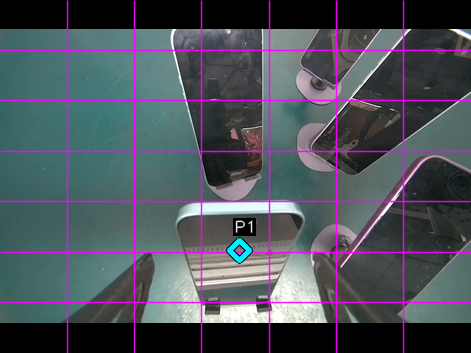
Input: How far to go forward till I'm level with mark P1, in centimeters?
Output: 1.1 centimetres.
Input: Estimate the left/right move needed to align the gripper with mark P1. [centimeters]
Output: Right 0.6 centimetres.
